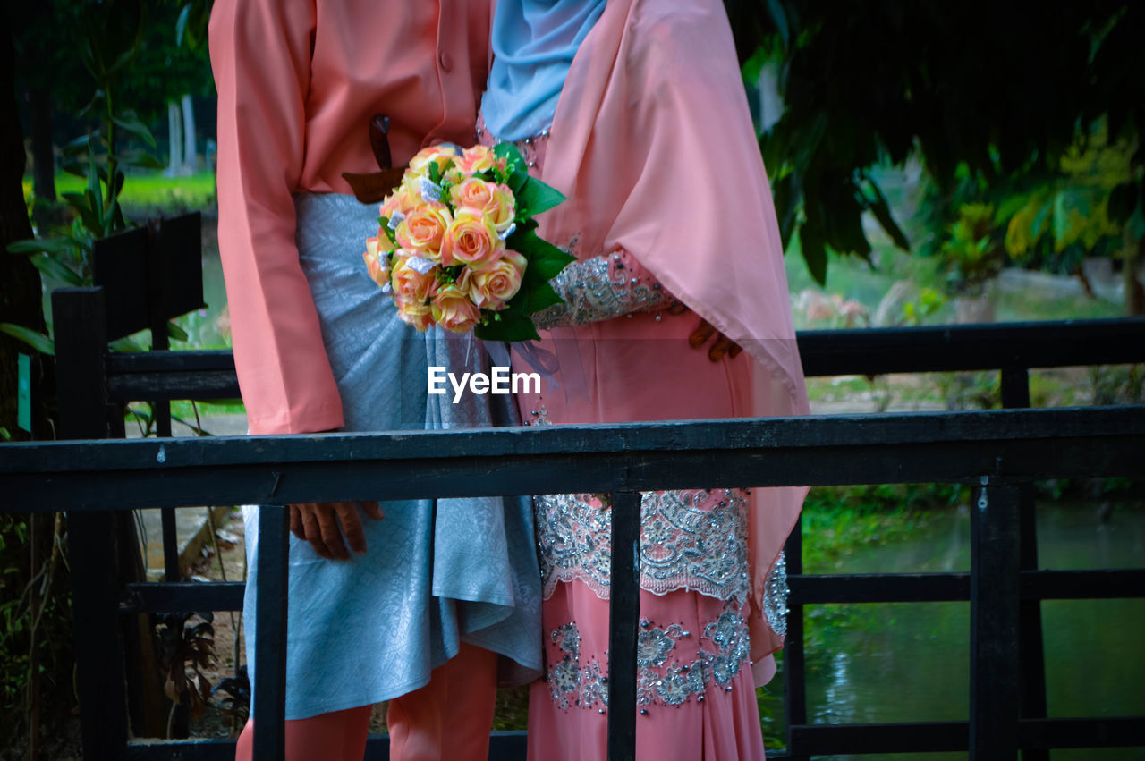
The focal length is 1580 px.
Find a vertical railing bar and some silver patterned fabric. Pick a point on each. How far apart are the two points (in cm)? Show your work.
Vertical railing bar: pixel (93, 528), depth ≈ 232.7 cm
Silver patterned fabric: pixel (415, 538), depth ≈ 195.4 cm
Difference in the image plane ≈ 51.2 cm
Depth difference = 232.7 - 195.4 = 37.3 cm
Total distance = sqrt(difference in the image plane^2 + depth difference^2) = sqrt(51.2^2 + 37.3^2) = 63.3 cm
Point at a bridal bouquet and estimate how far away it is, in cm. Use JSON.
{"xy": [467, 244], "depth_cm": 179.0}
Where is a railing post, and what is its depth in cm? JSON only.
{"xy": [1030, 563], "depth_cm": 272.4}
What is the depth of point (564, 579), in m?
2.02
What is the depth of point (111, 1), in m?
2.81
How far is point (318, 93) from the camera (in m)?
1.95
